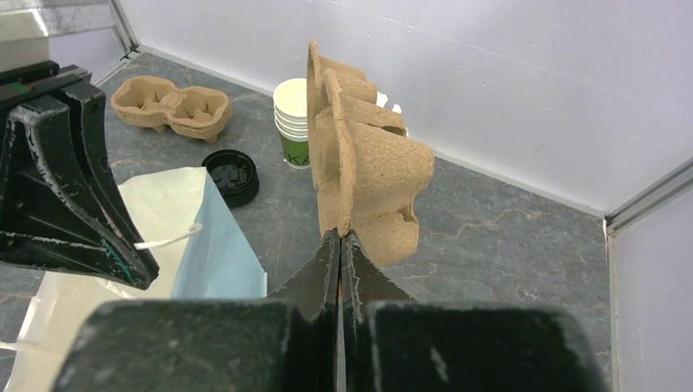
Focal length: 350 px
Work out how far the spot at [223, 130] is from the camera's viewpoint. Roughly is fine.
738 millimeters
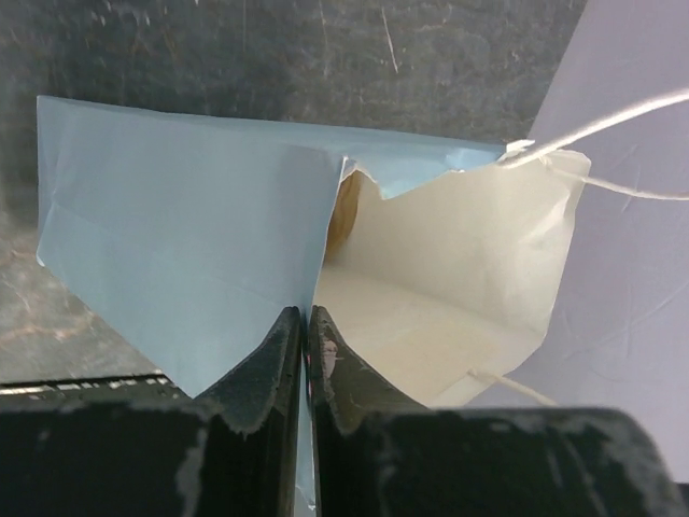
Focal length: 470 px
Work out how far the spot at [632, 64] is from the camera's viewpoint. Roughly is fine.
719 millimeters
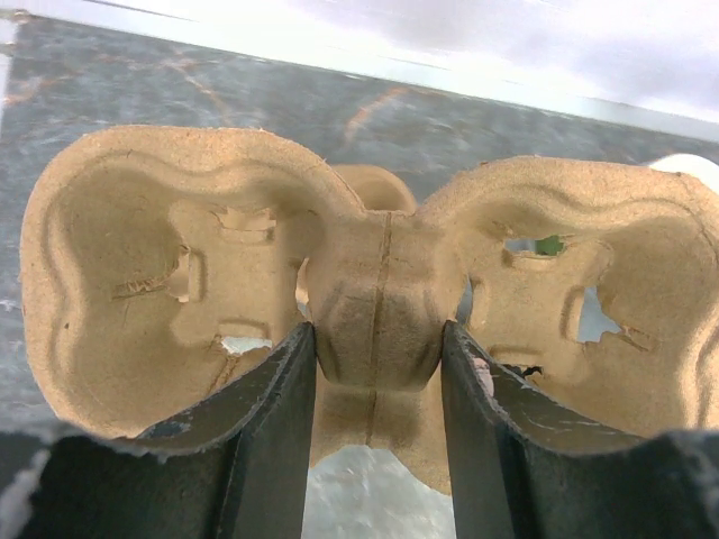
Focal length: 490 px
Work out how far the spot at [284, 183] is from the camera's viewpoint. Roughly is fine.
138 millimeters
